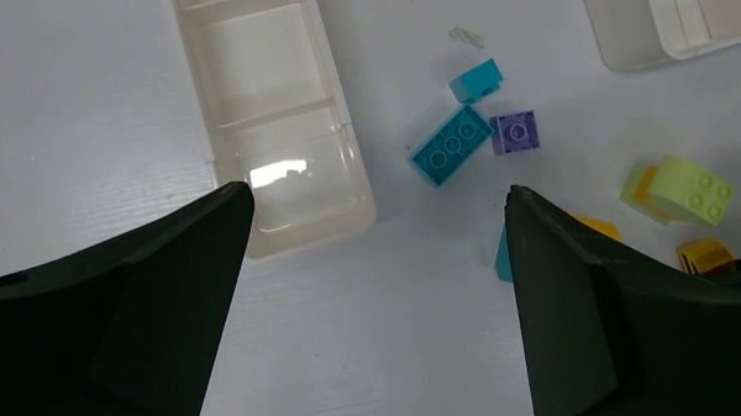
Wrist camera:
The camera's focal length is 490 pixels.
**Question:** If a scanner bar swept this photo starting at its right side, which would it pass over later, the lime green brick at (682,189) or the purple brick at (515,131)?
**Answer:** the purple brick

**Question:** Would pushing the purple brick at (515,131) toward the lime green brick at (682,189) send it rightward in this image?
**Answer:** yes

